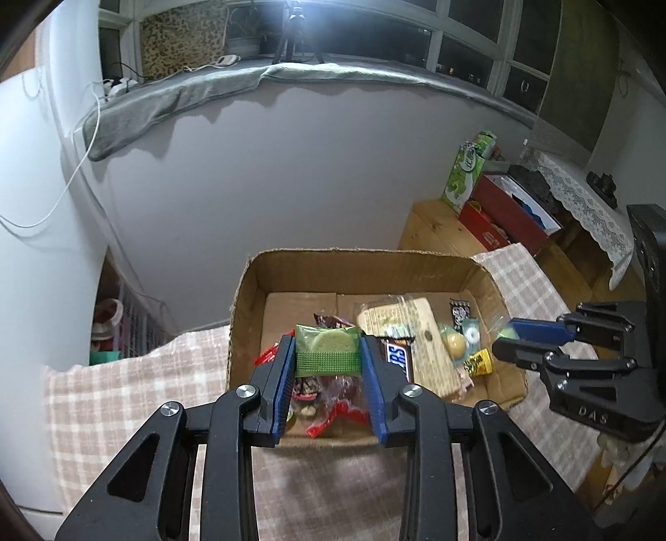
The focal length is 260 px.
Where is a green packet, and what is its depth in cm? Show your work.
Pixel: (328, 350)
Endpoints: (328, 328), (328, 375)
Apparent size = 375 - 328 = 47 px
Real size: about 2.4 cm
Distance = focal length * real size / apparent size = 260 * 2.4 / 47 = 13.3 cm
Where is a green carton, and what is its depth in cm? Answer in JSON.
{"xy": [468, 171], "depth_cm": 73.1}
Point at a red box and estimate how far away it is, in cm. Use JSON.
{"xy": [506, 214], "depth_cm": 65.4}
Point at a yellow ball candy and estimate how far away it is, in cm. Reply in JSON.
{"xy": [454, 341], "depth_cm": 23.0}
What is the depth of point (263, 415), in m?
0.07
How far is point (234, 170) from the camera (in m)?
0.53
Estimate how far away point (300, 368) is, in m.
0.12
